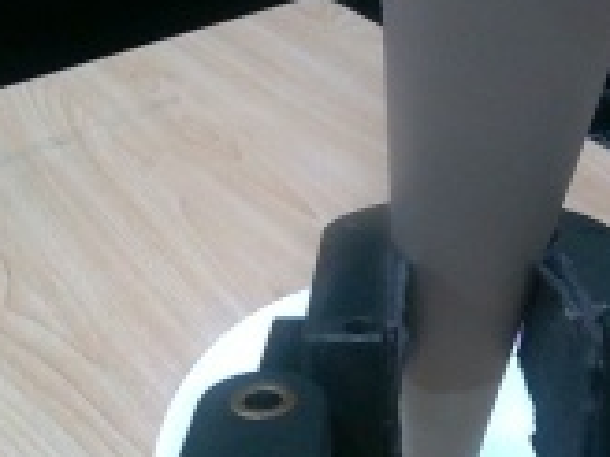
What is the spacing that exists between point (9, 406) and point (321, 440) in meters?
0.323

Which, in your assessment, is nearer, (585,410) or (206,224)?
(585,410)

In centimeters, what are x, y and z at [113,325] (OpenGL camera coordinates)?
(-9.0, -4.6, -39.6)

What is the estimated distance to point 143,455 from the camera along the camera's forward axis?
336 millimetres

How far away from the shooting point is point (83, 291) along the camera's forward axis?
1.354 feet

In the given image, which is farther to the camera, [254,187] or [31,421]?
[254,187]

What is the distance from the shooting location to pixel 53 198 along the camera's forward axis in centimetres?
47.1

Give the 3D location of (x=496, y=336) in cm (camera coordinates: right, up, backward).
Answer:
(2.2, -1.3, -9.2)

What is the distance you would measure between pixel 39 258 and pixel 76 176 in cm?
7.2

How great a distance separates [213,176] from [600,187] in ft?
0.767

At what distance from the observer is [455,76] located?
70mm

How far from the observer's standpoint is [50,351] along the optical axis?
1.254 feet

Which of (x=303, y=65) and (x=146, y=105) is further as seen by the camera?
(x=303, y=65)

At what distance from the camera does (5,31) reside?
134.2 cm

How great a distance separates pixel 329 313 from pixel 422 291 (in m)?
0.015

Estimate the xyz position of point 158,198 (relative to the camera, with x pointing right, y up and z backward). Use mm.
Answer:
(-82, 17, -471)

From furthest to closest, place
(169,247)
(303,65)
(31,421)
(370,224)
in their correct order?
(303,65) > (169,247) > (31,421) > (370,224)

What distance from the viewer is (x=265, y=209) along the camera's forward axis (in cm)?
46.3

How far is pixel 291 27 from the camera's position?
0.646 metres

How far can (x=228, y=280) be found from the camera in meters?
0.417

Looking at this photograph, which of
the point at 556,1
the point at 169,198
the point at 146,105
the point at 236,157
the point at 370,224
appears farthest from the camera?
the point at 146,105

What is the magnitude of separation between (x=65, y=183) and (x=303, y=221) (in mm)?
142

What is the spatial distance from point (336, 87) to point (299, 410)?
51.9 centimetres
